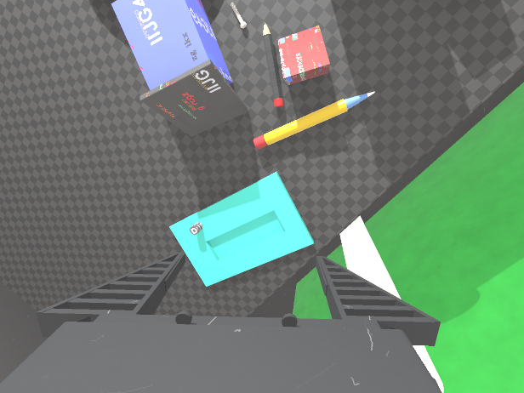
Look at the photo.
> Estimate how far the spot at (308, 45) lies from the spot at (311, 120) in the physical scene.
Around 0.08 m
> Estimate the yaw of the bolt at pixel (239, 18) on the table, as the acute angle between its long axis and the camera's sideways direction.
Around 59 degrees
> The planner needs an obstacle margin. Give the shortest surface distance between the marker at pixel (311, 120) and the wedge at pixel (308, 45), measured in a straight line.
Around 0.03 m
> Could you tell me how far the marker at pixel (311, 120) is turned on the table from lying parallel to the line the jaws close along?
Around 25 degrees
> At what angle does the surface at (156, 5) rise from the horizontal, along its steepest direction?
Around 0 degrees
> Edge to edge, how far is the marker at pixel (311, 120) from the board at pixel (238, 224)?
Around 0.03 m
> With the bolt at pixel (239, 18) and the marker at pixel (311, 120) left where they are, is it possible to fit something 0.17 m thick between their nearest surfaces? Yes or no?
No
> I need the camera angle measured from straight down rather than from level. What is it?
Around 20 degrees
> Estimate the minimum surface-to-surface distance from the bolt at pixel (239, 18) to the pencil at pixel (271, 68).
Around 0.02 m
